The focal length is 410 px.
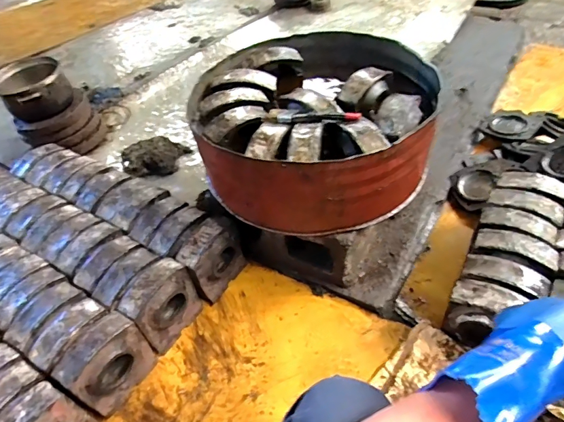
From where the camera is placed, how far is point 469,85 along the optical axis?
1419mm

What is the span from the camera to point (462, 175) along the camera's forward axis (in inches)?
43.54

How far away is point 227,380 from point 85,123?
96.7 centimetres

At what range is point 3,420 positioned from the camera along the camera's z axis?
686 millimetres

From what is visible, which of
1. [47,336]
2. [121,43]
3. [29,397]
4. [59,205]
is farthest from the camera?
[121,43]

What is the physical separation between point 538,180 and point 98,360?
99.2 cm

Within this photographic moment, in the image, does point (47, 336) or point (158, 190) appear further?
point (158, 190)

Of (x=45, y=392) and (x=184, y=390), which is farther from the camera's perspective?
(x=184, y=390)

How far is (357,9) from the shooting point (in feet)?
6.370

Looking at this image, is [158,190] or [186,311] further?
[158,190]

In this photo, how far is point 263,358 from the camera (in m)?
0.901

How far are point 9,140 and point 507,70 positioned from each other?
1.781 meters

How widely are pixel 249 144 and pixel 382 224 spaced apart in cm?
45.3

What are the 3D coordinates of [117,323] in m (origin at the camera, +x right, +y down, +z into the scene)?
(-0.320, 0.219, 0.801)

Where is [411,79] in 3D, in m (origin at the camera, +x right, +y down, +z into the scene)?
(0.305, -0.310, 0.967)

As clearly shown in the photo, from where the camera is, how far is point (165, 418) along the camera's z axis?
0.831m

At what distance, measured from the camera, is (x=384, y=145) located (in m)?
0.765

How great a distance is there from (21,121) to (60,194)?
1.270 feet

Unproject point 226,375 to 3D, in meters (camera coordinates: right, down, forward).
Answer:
(-0.119, 0.353, 0.880)

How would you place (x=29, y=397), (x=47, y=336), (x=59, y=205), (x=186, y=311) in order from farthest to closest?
(x=59, y=205), (x=186, y=311), (x=47, y=336), (x=29, y=397)

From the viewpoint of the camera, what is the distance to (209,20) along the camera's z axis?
2.079 metres

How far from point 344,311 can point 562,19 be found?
161.5 cm

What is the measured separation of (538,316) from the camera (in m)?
0.366
